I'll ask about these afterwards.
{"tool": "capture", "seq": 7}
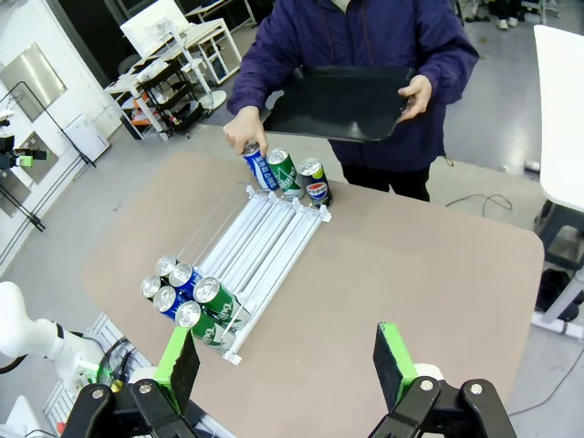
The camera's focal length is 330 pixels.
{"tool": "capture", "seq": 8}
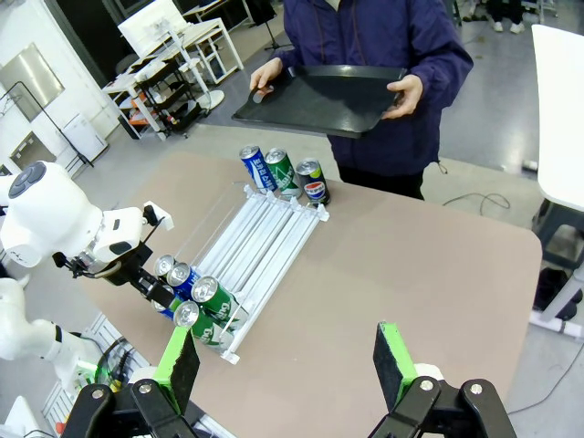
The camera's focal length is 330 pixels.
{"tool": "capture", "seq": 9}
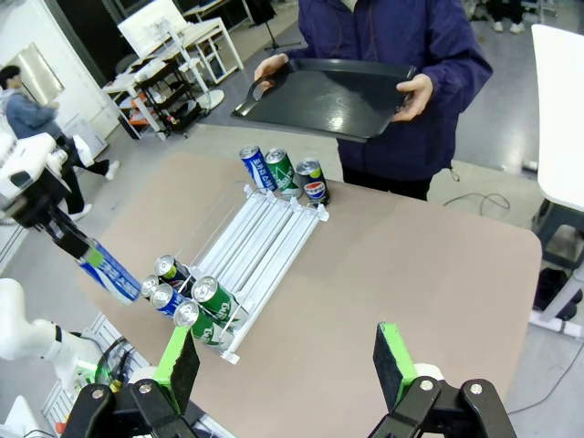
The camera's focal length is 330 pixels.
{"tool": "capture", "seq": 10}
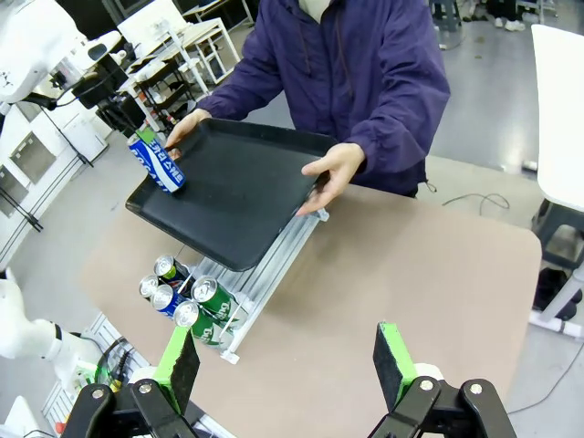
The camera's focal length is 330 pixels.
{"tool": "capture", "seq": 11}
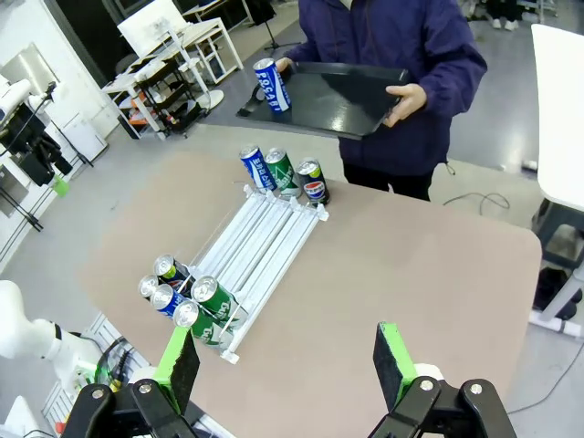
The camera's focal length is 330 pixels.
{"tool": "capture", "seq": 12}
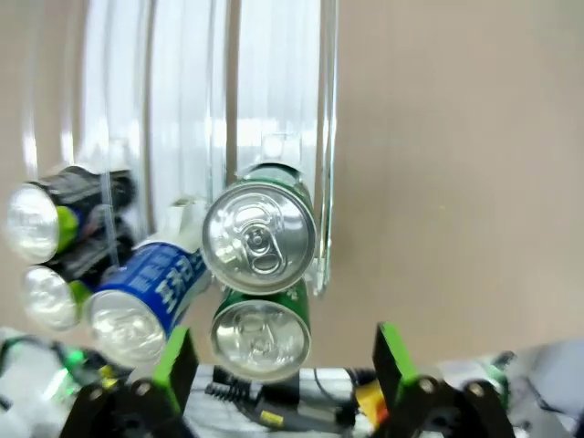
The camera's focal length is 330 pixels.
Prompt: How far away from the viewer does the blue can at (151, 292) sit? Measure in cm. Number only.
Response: 16.4

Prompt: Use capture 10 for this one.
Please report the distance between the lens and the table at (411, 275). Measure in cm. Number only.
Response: 59.5

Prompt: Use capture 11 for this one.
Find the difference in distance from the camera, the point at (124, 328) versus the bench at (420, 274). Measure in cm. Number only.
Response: 15.7

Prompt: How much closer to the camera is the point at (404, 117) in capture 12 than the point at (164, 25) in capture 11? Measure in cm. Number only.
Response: 230.8

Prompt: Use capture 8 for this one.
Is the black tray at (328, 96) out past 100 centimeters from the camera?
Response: no

